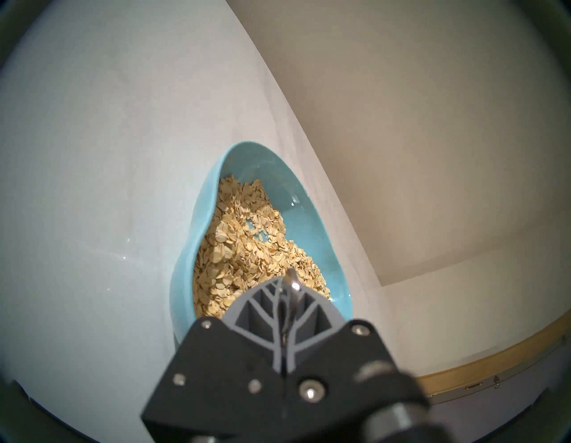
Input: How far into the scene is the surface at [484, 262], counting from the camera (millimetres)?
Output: 1077 millimetres.
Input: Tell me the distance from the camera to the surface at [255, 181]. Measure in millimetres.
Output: 228 millimetres.
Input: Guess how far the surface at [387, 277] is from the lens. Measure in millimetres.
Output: 1321 millimetres.
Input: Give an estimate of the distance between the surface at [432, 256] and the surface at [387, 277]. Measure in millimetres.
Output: 293 millimetres.
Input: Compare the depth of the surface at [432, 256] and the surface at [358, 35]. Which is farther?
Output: The surface at [432, 256].
